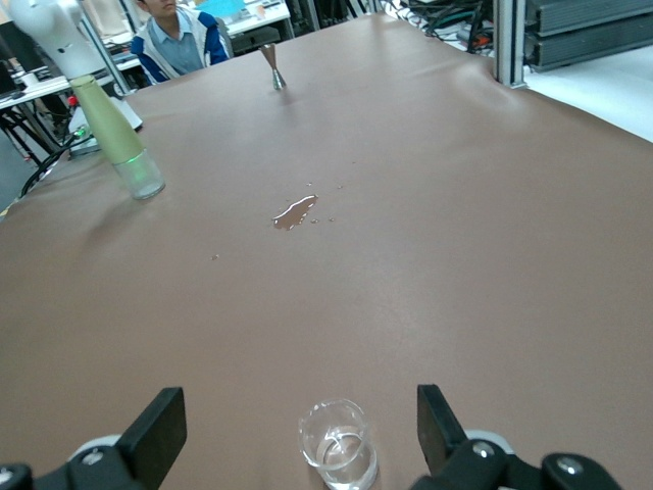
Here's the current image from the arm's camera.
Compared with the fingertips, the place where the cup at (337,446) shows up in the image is lower.
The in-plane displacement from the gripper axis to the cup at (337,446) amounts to 1.9 cm to the right and 12.0 cm down.
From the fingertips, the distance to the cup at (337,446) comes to 18.7 cm.
